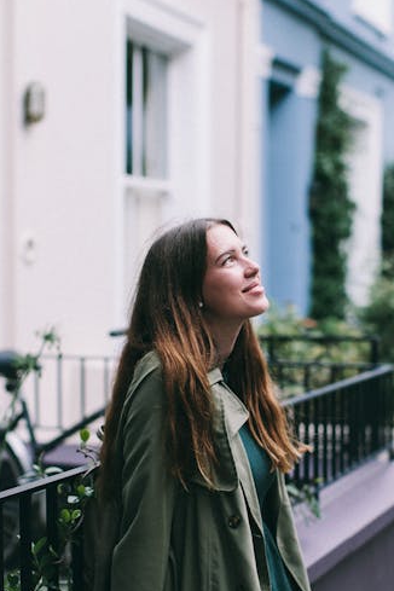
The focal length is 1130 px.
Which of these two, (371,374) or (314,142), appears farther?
(314,142)

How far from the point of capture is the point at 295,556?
283 cm

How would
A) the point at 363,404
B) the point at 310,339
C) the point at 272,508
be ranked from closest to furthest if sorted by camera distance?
the point at 272,508, the point at 363,404, the point at 310,339

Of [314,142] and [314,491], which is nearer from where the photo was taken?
[314,491]

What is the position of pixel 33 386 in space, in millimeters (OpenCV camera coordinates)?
(-1007, 557, 6968)

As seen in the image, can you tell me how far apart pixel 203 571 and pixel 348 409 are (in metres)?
2.37

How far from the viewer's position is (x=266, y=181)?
39.0ft

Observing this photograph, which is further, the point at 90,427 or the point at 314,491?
the point at 90,427

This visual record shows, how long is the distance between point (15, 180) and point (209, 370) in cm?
443

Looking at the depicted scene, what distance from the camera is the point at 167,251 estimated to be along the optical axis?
269 centimetres

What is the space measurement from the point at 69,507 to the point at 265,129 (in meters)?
8.44

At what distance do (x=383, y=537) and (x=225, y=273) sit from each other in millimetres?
2221

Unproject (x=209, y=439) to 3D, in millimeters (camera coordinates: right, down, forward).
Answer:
(28, 320, 2514)

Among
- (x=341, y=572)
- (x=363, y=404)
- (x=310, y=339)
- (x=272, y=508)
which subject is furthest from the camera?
(x=310, y=339)

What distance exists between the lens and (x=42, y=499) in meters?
5.50

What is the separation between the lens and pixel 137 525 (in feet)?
7.91

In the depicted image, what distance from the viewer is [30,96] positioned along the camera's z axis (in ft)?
22.8

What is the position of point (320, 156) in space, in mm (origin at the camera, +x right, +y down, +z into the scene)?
(1328, -1488, 12228)

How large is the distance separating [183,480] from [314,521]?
175cm

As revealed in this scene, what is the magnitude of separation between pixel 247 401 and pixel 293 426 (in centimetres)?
74

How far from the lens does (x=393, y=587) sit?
4.69 metres

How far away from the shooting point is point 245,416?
2652 millimetres

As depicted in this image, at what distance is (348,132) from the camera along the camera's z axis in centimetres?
1315
